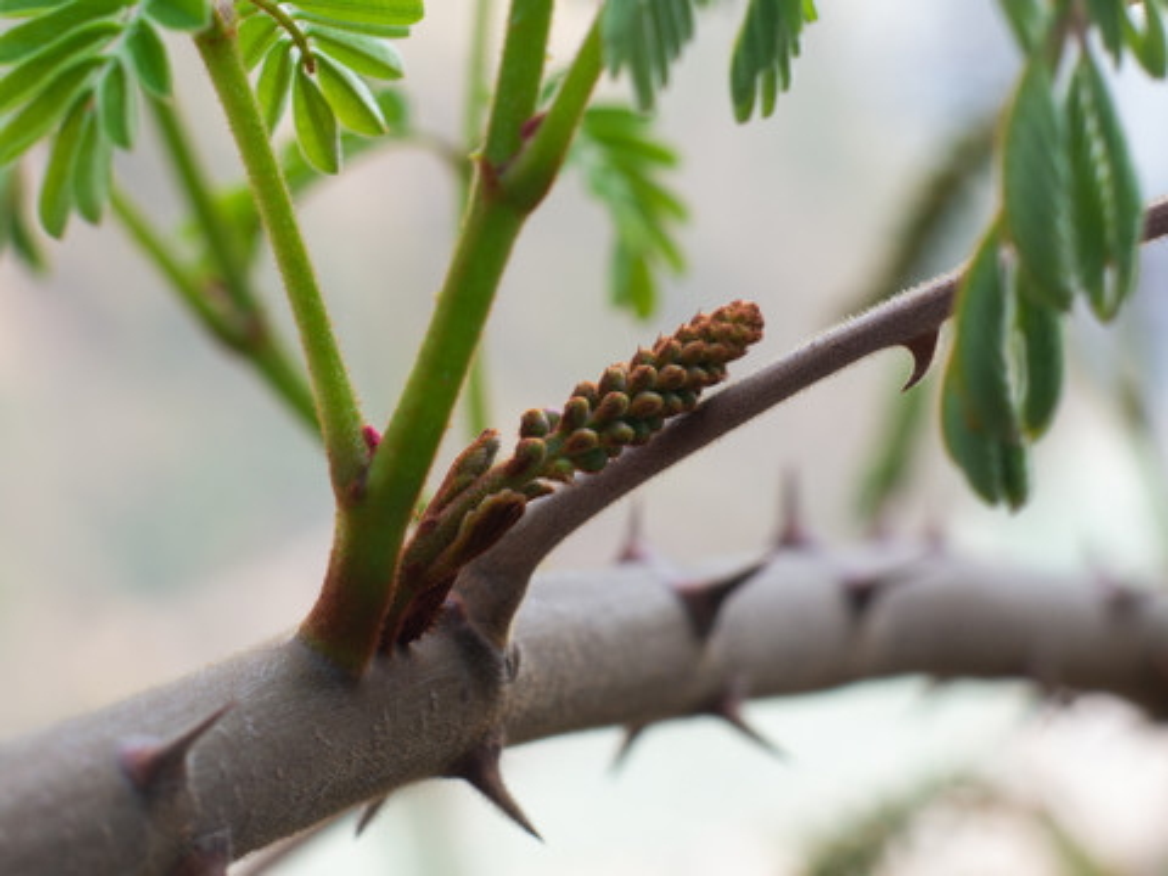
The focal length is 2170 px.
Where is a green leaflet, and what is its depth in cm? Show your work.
Pixel: (1103, 193)
Edges: (1088, 52), (1113, 315)
Span in pixels = √((1113 − 1088)² + (315 − 52)²) = 264 px
Real span ≈ 1.1 cm
Depth = focal length × real span ÷ span in pixels = 2170 × 1.1 ÷ 264 = 9.0 cm
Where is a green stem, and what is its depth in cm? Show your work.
Pixel: (293, 261)
Edges: (215, 18), (356, 495)
Span in pixels = √((356 − 215)² + (495 − 18)²) = 497 px
Real span ≈ 2.3 cm
Depth = focal length × real span ÷ span in pixels = 2170 × 2.3 ÷ 497 = 10.0 cm
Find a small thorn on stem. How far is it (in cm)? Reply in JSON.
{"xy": [161, 755], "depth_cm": 9.0}
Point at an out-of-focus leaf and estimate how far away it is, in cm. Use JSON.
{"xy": [1037, 188], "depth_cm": 8.5}
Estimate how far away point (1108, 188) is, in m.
0.088
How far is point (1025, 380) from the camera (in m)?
0.091
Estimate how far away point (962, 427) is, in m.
0.091
